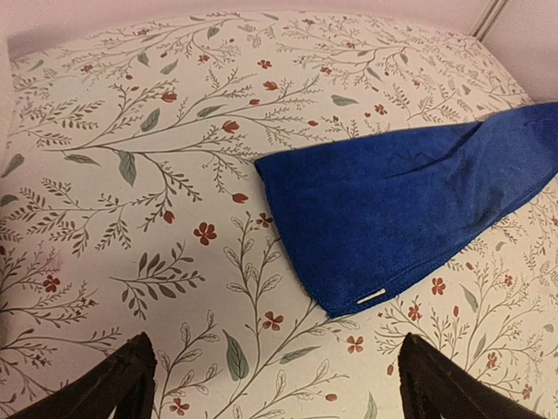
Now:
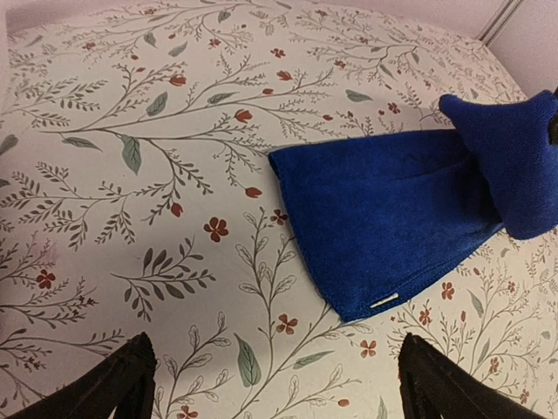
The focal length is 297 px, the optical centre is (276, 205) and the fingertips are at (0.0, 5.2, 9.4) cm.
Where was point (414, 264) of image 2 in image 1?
[402, 260]
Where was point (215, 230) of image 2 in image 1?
[204, 234]
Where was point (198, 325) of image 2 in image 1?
[189, 322]
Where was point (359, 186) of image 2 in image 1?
[344, 187]
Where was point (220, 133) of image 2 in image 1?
[208, 144]
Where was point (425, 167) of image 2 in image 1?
[412, 164]
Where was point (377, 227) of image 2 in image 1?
[363, 225]
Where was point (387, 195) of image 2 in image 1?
[373, 194]
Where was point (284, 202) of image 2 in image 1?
[269, 206]
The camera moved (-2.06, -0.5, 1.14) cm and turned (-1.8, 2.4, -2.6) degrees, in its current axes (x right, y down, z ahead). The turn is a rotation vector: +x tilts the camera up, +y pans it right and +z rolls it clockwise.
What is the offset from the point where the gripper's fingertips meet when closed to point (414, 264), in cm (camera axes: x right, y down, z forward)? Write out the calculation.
In image 1: (402, 260)
Lens distortion: too large to triangulate
Depth by eye ≈ 21.7 cm
Right of the camera ≈ 11.0 cm
Down from the camera ≈ 4.8 cm
Offset = (right, down, depth) - fingertips = (11.0, 4.8, 21.7) - (0.0, 5.2, 9.4) = (11.0, -0.4, 12.3) cm
Would the fingertips close on that exact spot? no
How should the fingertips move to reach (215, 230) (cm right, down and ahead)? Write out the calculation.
In image 1: (204, 234)
Lens distortion: small
With the camera's turn undone = (204, 234) rotated by (1.8, -2.4, 2.6) degrees = (190, 221)
Disparity in x = 190 - 215 = -25 px
Pixels from centre = 190 - 276 = -86 px
Depth = (focal length * move right - pixels from centre * move ahead) / disparity = (297 * (-2.06) - (-86) * 1.14) / (-25) = (-611.82 - (-98.04)) / (-25) = -513.78 / (-25) = 20.6 cm
Right of the camera = (x - centre x) * depth / focal length = (215 - 276) * 20.6 / 297 = -4.2 cm
Down from the camera = (y - centre y) * depth / focal length = (230 - 205) * 20.6 / 297 = 1.7 cm
Offset = (right, down, depth) - fingertips = (-4.2, 1.7, 20.6) - (0.0, 5.2, 9.4) = (-4.2, -3.5, 11.2) cm
Would the fingertips close on that exact spot? no
